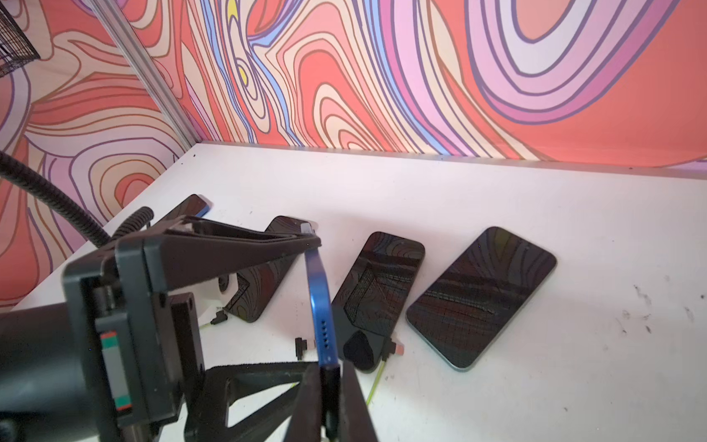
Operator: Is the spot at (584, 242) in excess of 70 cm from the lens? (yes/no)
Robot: No
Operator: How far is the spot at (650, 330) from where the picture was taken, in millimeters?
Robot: 249 mm
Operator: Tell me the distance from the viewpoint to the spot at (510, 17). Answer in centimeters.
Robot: 33.4 cm
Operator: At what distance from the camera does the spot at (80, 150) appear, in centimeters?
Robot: 54.3 cm
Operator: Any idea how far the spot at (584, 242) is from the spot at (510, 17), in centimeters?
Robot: 24.6 cm
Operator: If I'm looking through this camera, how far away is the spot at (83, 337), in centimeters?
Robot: 9.8 cm
